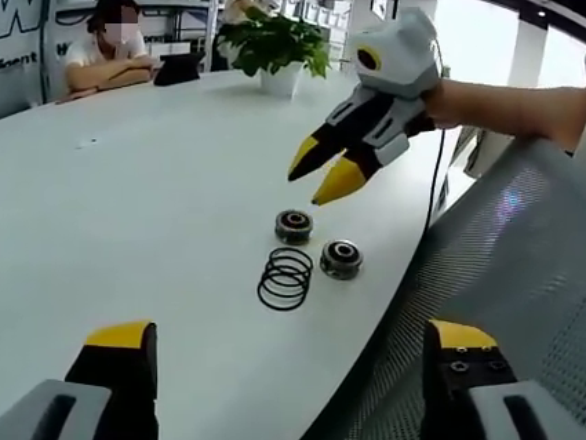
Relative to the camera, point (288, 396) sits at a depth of one hundred seventy-nine millimetres.
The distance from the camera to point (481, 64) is three thousand nine hundred forty-six millimetres.
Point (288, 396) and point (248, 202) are two hundred fifty-one millimetres apart.
